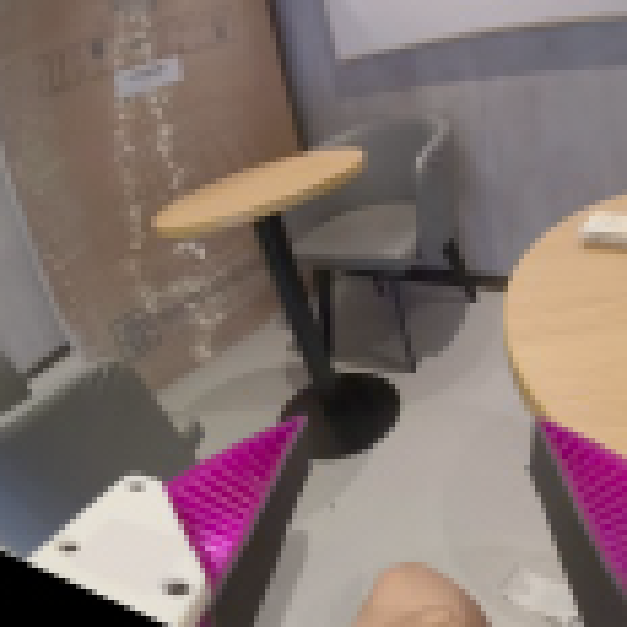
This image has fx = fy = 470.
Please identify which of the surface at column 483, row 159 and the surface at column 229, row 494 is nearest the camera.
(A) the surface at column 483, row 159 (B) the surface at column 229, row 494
B
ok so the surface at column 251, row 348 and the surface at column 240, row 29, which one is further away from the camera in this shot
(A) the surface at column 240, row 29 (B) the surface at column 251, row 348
B
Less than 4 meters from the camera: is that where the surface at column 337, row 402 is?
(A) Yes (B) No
A
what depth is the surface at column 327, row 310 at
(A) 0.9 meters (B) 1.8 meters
B
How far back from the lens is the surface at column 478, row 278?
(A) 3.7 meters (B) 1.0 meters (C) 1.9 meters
C
